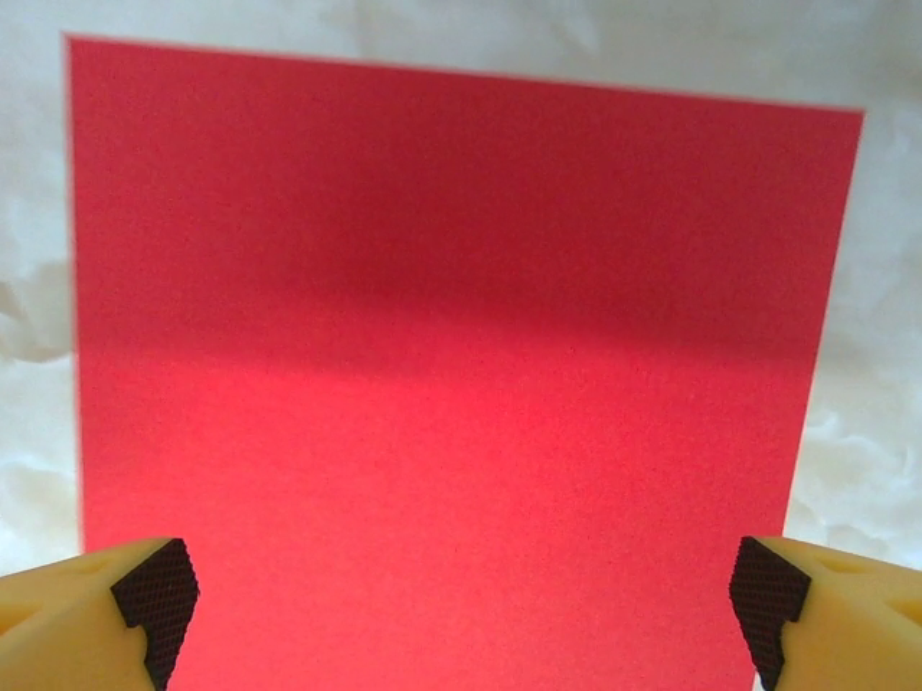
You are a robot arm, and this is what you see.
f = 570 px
Operator: What's the left/right, up/down, in/out move that gets the jaws onto the red paper seen at (450, 349)?
Robot: 0.3 centimeters left, then 1.0 centimeters up, then 6.2 centimeters forward
